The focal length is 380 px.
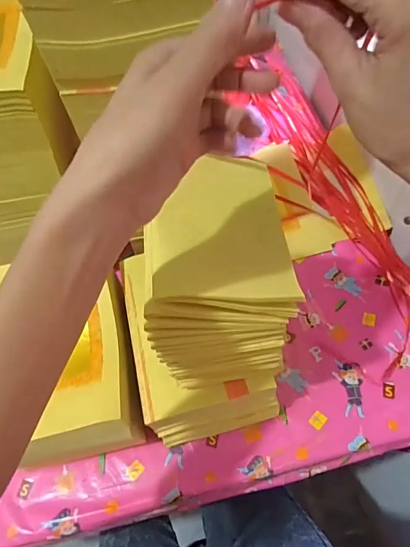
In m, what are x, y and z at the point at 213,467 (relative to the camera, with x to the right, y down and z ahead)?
(0.011, 0.250, 0.478)

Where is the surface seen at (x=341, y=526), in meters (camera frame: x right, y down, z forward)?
(0.389, 0.724, 1.040)

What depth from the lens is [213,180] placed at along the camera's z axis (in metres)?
0.35

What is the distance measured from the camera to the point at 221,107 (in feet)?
0.81

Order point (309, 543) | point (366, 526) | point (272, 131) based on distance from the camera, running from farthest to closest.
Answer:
point (366, 526) → point (272, 131) → point (309, 543)

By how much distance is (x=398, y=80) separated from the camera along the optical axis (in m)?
0.19

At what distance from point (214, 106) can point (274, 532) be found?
574 mm

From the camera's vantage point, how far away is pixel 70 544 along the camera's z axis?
43.40 inches

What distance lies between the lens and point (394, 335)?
54.0 cm

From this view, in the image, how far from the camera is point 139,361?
0.45 metres

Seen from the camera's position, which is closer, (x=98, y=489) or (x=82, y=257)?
(x=82, y=257)

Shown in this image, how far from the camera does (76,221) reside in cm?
18.5

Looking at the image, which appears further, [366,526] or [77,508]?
[366,526]

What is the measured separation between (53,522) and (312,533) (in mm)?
370

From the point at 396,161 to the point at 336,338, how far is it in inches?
14.92

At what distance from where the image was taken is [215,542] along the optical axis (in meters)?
0.58

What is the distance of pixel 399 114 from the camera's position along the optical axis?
0.660 feet

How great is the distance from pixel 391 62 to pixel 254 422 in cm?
42.2

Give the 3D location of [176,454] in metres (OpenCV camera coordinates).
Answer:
(-0.038, 0.238, 0.490)

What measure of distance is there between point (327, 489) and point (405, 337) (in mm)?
774

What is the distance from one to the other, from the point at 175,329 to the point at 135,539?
0.48 metres

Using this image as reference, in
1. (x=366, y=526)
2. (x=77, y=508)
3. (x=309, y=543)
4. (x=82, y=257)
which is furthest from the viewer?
(x=366, y=526)

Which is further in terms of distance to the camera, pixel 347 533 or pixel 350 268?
pixel 347 533
